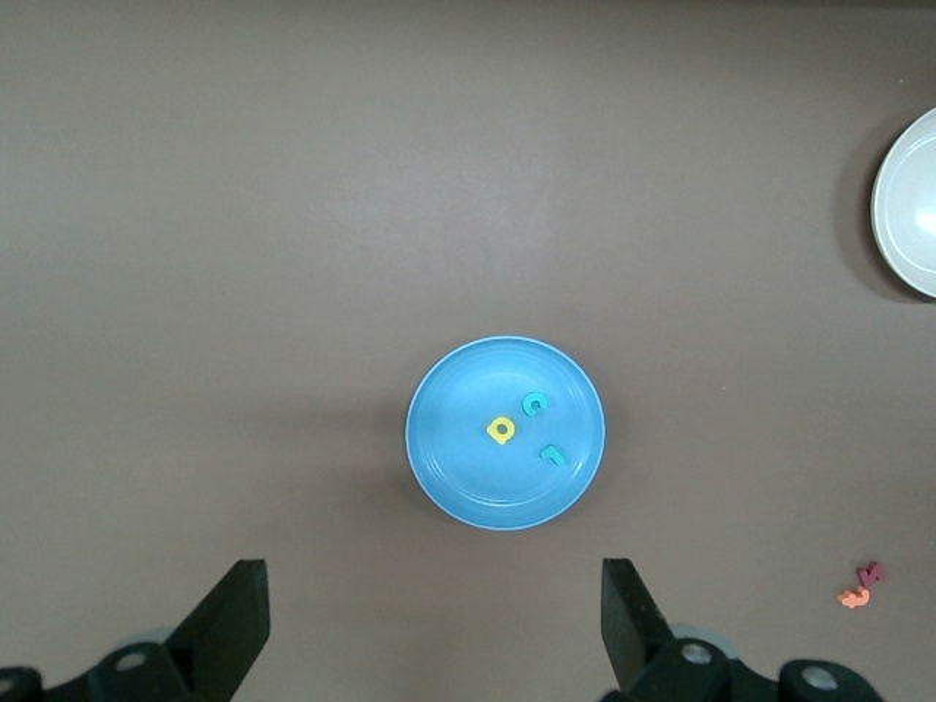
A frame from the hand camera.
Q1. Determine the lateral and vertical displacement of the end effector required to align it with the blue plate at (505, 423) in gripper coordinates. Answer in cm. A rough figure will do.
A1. 4 right / 4 down

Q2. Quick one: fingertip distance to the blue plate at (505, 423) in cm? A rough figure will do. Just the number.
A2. 41

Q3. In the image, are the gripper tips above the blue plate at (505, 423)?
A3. no

